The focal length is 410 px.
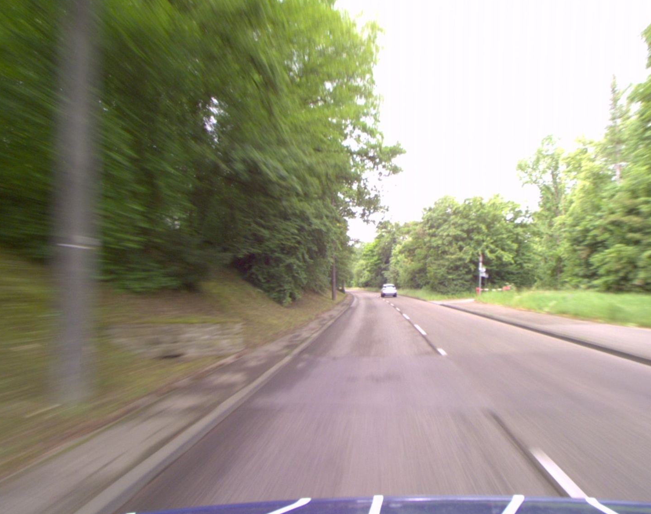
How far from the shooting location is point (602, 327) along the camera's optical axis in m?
12.5

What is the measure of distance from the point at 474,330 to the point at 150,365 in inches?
418

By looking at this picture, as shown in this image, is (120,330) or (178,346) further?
(178,346)

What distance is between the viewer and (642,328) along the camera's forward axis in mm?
11049

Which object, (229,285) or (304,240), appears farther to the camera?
(304,240)

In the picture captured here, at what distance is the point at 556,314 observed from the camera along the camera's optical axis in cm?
1683

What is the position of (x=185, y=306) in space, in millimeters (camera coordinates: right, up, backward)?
(-3634, -1369, -11695)

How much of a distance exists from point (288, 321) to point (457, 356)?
8.03 m

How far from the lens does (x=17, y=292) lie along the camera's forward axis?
734 centimetres

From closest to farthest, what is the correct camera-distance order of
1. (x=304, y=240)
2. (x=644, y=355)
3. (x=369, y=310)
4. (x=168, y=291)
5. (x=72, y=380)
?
(x=72, y=380) < (x=644, y=355) < (x=168, y=291) < (x=304, y=240) < (x=369, y=310)

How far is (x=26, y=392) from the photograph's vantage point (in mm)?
5156

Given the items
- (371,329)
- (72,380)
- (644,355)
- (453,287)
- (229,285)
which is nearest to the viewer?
(72,380)

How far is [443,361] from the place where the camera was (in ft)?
29.0

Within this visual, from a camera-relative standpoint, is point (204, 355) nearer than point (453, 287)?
Yes

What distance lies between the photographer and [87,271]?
31.8ft

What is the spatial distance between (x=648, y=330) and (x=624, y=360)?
487 centimetres

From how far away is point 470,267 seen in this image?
121 ft

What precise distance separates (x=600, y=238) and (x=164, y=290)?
26708mm

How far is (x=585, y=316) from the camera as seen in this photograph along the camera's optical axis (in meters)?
14.4

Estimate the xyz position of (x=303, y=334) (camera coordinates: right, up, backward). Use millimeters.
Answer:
(-610, -2566, -13666)

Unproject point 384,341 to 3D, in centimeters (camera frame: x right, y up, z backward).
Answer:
(180, -249, -1182)

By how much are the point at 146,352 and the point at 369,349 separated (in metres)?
5.22

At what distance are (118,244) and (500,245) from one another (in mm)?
35421
